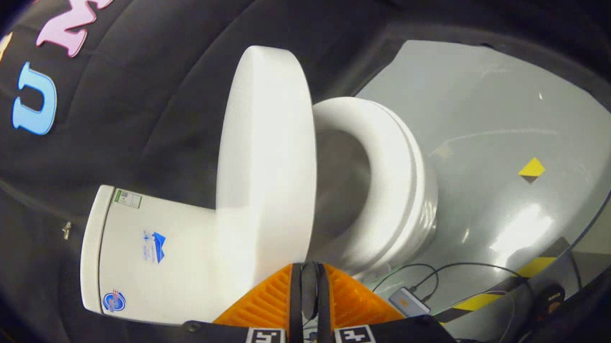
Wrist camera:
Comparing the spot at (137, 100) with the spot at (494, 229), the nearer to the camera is the spot at (494, 229).
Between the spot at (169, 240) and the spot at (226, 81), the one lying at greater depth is the spot at (226, 81).
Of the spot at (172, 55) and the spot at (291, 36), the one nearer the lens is the spot at (172, 55).
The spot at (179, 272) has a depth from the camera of 37.3 cm.
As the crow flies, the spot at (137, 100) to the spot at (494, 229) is 119.3 cm.
